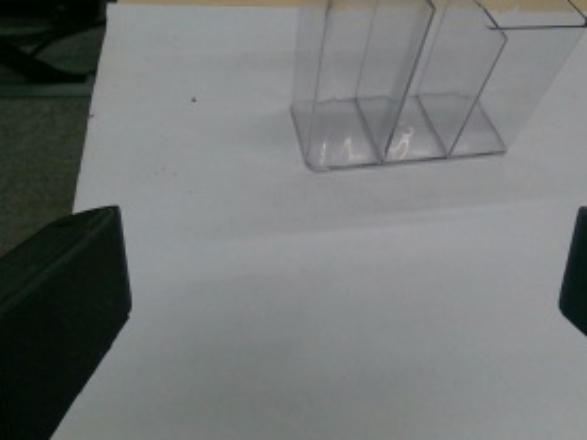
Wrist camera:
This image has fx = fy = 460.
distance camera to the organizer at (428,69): 0.21m
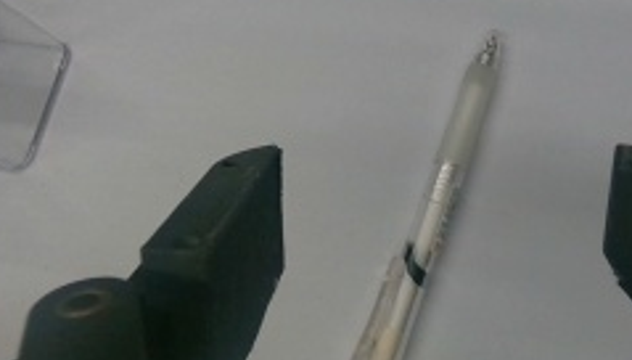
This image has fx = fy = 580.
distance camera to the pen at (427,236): 0.19m
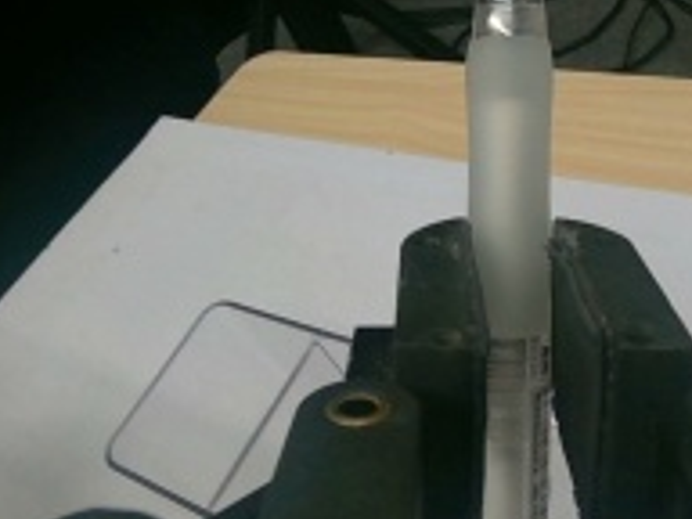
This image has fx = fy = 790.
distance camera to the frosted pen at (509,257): 0.08m
